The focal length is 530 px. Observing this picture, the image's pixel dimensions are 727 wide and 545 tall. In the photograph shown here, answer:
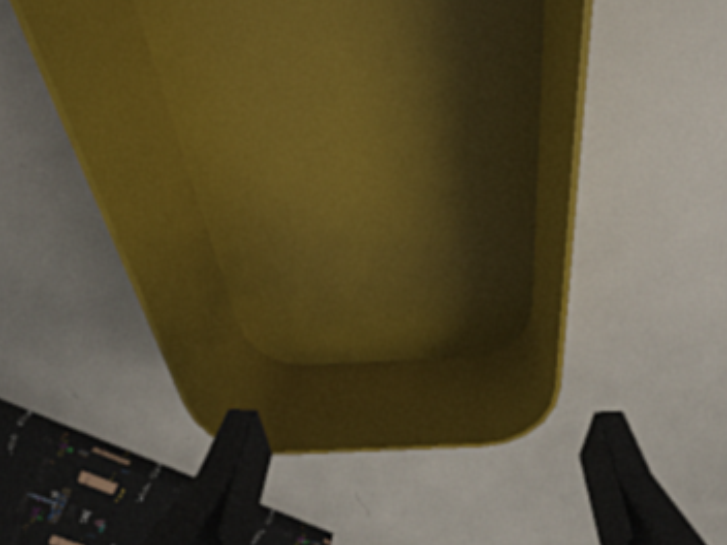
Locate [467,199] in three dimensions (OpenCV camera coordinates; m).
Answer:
(0.040, -0.027, 0.200)

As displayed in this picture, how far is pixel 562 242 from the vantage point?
0.496 ft

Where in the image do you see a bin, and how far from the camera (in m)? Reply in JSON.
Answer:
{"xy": [319, 104], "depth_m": 0.192}

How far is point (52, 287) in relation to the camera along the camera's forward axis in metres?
0.247

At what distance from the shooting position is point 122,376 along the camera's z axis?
0.266 metres

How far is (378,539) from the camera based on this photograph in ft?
1.004

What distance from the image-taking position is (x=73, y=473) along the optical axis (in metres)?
0.290

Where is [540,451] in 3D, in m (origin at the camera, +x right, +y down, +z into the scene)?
(0.092, 0.093, 0.258)

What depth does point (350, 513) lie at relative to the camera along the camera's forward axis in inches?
11.69

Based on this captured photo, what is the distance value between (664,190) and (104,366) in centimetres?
25.6

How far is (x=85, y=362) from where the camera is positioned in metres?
0.265

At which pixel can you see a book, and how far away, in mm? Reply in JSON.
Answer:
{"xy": [54, 506], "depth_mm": 305}

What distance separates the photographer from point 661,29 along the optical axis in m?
0.168
